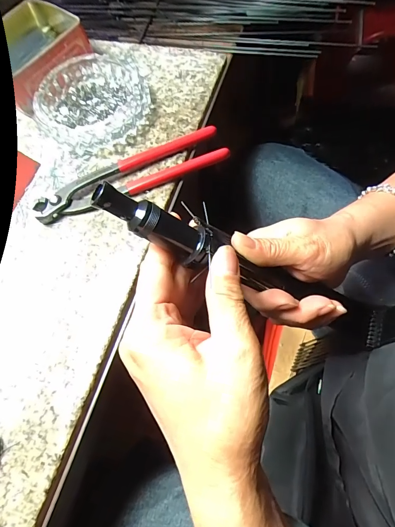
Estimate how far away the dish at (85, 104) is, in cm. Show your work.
Opposite edges: (32, 103), (152, 104)
Actual size parallel to the image plane ≈ 13.3 cm
Apparent size = √((152 - 32)² + (104 - 103)²) = 120 px
Focal length ≈ 320 px
Depth = focal length · actual size / apparent size = 320 · 13.3 / 120 = 35.5 cm
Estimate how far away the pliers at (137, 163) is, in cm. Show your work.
Opposite edges: (39, 222), (227, 148)
Actual size parallel to the image plane ≈ 20.3 cm
Apparent size = √((227 - 39)² + (222 - 148)²) = 202 px
Depth = focal length · actual size / apparent size = 320 · 20.3 / 202 = 32.2 cm
